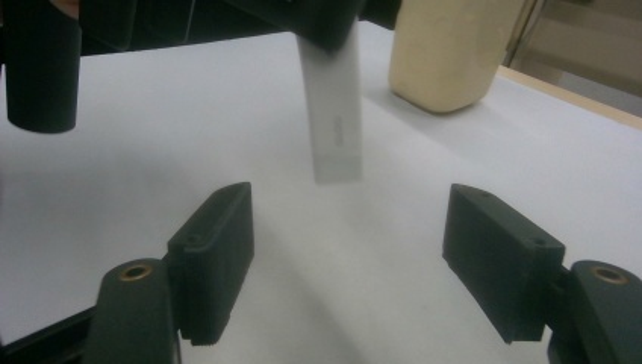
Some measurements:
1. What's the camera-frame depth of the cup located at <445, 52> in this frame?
approximately 27.6 cm
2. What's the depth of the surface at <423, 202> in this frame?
approximately 22.3 cm
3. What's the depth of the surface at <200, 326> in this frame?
approximately 7.2 cm
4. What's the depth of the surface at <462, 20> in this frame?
approximately 25.7 cm
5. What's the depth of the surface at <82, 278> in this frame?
approximately 16.6 cm
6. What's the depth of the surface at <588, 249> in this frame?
approximately 19.7 cm
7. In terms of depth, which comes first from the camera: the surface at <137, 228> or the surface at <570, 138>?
the surface at <137, 228>
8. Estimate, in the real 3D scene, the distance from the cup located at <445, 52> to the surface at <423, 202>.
approximately 13.9 cm
